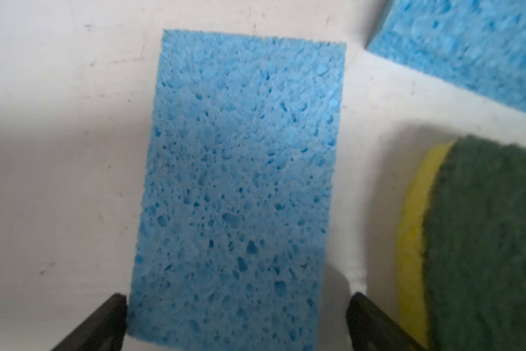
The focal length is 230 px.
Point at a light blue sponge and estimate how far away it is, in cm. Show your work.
Position in the image: (230, 247)
Endpoints: (145, 191), (328, 211)
Span in pixels = √((328 - 145)² + (211 - 191)²) = 184 px
Physical span ≈ 7.1 cm
Depth = focal length × physical span / span in pixels = 230 × 7.1 / 184 = 8.9 cm
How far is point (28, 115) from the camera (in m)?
0.12
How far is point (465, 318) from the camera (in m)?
0.07
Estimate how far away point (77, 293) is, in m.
0.11
